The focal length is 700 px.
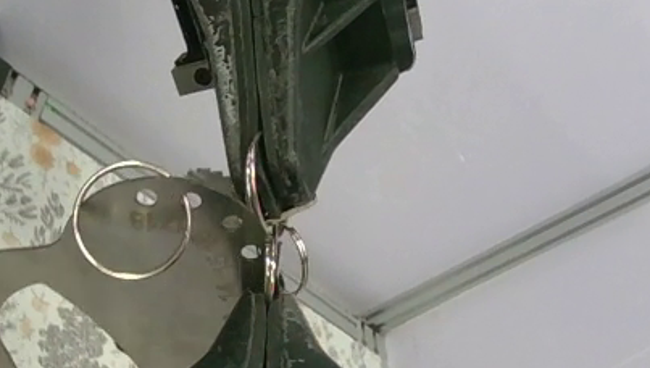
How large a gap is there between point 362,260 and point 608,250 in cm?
33.8

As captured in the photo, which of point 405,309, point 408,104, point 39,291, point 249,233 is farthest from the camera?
point 405,309

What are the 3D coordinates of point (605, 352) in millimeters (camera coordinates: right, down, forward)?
(340, 206, 867)

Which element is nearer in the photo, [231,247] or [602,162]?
[231,247]

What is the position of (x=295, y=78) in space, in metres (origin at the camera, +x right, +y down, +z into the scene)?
(-0.007, -0.023, 0.154)

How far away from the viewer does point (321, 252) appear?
104.3 centimetres

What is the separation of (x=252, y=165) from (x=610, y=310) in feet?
2.809

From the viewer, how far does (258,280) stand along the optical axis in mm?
147

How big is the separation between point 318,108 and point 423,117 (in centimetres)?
72.9

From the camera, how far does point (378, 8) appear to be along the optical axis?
199mm

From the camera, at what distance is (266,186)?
0.478ft

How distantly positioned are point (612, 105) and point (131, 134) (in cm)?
59.6

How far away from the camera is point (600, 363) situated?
86.3 cm

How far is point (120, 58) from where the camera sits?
0.806 meters

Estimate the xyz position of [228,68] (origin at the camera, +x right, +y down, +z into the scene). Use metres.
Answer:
(-0.022, -0.025, 0.154)

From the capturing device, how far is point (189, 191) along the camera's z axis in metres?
0.150

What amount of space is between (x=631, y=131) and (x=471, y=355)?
1.199ft

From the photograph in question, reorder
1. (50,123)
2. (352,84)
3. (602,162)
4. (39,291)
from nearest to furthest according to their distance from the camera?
(352,84) → (39,291) → (50,123) → (602,162)

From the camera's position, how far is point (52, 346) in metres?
0.601

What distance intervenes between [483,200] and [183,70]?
0.802 meters

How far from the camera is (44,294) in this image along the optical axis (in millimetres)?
622

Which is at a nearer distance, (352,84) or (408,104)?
(352,84)
